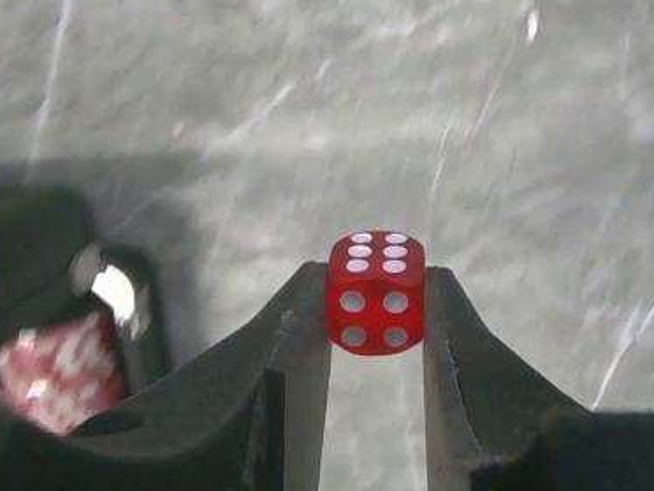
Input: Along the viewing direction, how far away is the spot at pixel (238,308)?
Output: 30.1 cm
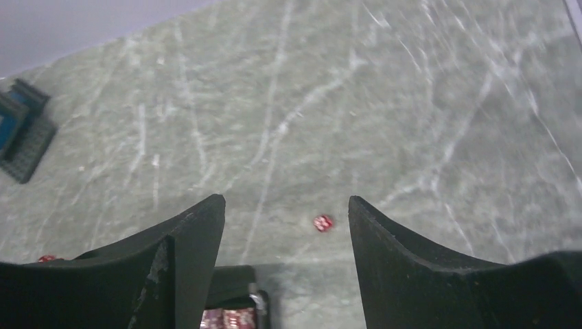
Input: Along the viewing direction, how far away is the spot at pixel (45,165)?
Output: 59.3 cm
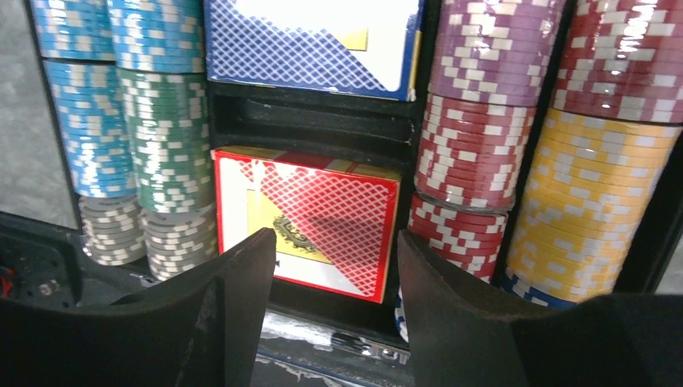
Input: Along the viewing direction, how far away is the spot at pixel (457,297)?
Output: 7.6 cm
